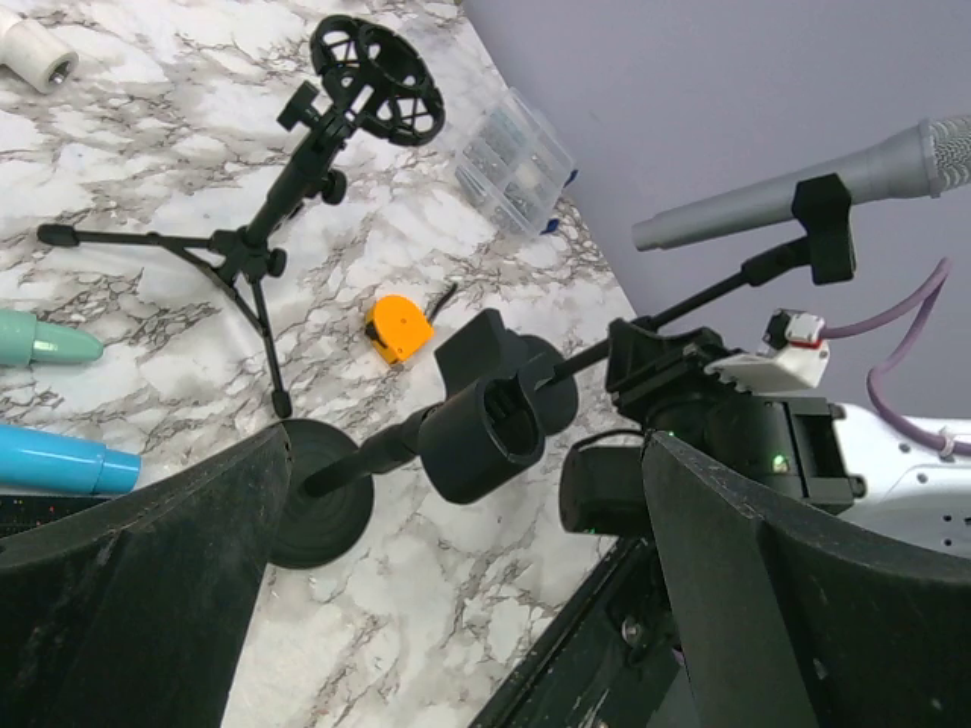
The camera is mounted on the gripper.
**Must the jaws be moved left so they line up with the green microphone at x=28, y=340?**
Yes

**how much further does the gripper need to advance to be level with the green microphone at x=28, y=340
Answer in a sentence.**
For the fingertips to be even with the green microphone at x=28, y=340, the arm must advance 14.9 centimeters.

